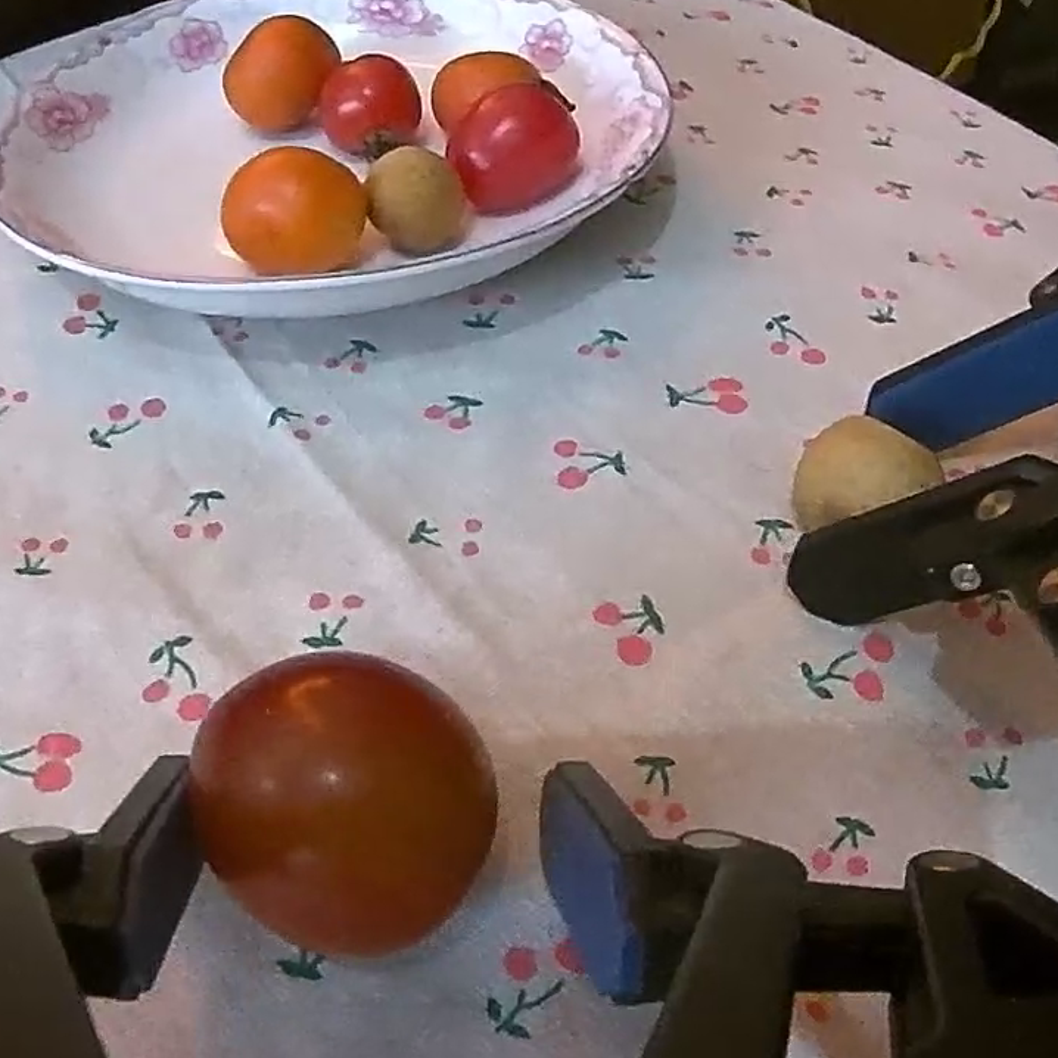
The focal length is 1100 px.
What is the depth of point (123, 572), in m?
0.209
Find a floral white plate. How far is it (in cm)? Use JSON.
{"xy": [125, 198], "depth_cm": 28.7}
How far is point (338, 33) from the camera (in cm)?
33.2
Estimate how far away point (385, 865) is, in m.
0.128
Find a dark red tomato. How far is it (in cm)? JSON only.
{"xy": [345, 805], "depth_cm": 12.8}
